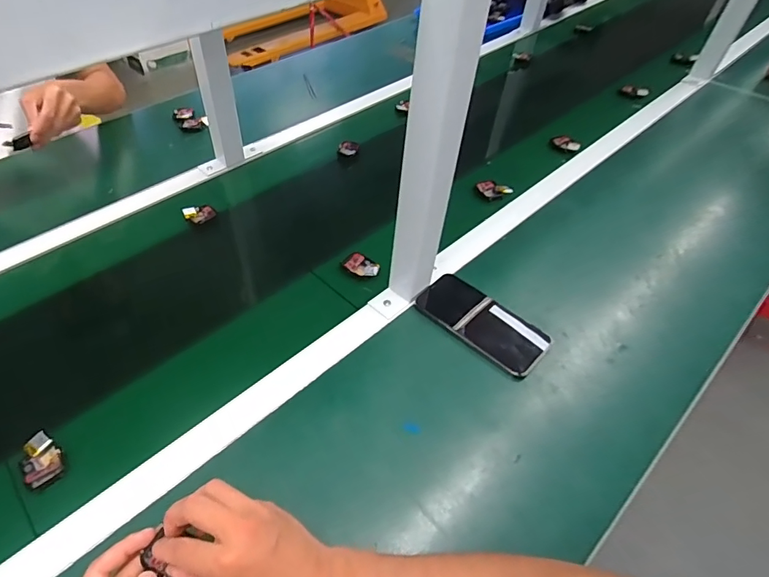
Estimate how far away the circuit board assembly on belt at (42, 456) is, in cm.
45.7
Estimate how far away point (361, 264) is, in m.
0.630
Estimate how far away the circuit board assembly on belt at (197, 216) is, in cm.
72.4
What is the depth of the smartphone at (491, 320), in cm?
56.6
